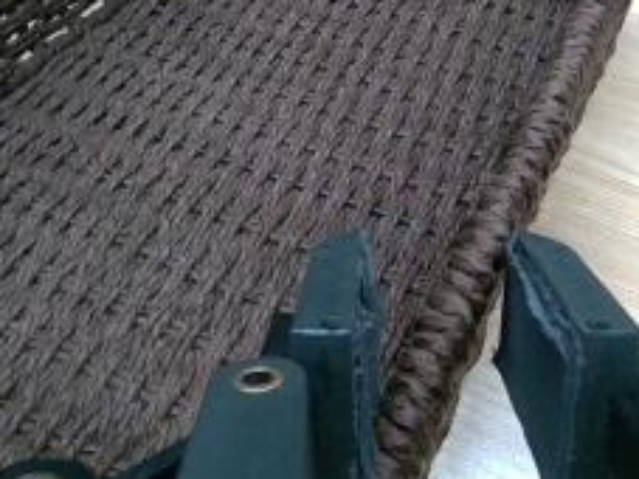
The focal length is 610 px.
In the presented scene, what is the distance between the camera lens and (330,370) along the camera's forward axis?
0.248 ft

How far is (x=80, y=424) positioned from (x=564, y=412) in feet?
0.546

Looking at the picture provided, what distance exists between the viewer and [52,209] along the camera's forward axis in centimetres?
25.5

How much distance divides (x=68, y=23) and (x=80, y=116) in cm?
6.1

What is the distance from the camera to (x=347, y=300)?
3.24 inches

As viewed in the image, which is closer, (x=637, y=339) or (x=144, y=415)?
(x=637, y=339)

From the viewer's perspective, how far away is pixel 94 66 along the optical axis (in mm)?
305

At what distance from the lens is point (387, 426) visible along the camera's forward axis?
0.085m

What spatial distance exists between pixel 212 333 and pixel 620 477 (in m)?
0.160

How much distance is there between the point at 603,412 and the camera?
0.073m

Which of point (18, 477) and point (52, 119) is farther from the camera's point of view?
point (52, 119)

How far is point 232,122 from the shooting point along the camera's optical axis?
272 millimetres

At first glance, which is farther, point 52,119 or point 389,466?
point 52,119

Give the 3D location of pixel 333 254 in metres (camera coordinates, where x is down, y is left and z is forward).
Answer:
(0.002, -0.003, 0.099)

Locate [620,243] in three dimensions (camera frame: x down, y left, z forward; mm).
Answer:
(2, -121, 234)

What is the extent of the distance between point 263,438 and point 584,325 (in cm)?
4.0

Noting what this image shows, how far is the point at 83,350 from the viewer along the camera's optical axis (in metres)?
0.214

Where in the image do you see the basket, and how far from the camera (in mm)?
(142, 159), 266 mm
